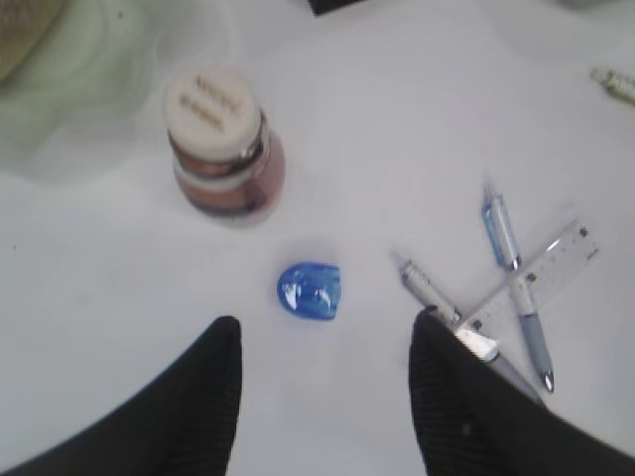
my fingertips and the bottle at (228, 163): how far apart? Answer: approximately 0.090 meters
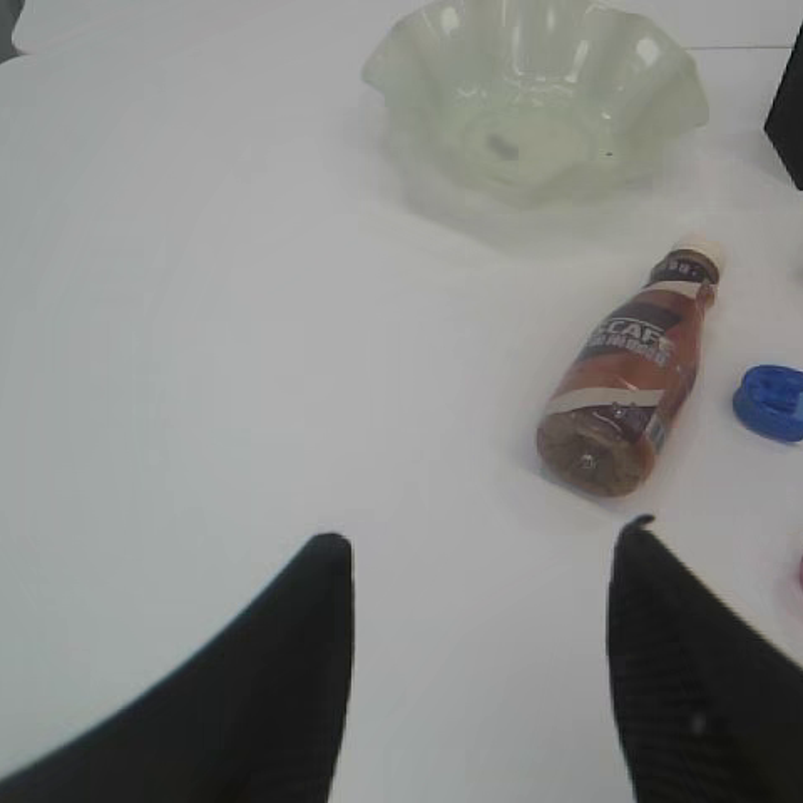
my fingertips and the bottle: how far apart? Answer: approximately 0.260 meters
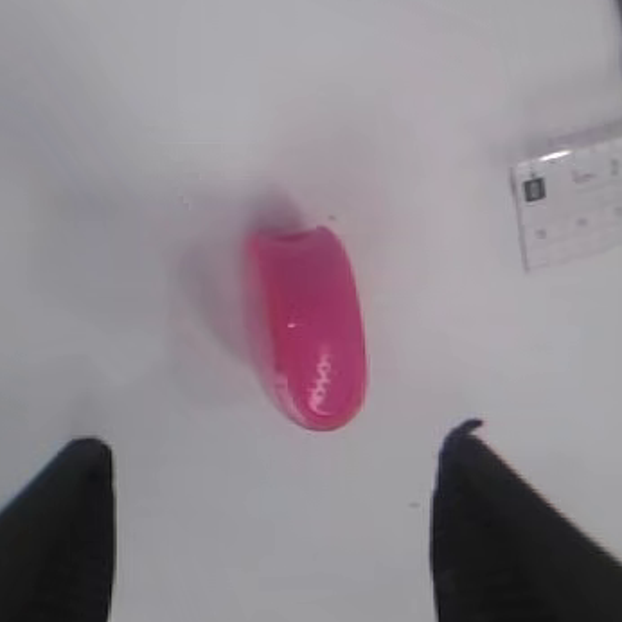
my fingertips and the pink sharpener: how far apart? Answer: approximately 0.051 meters
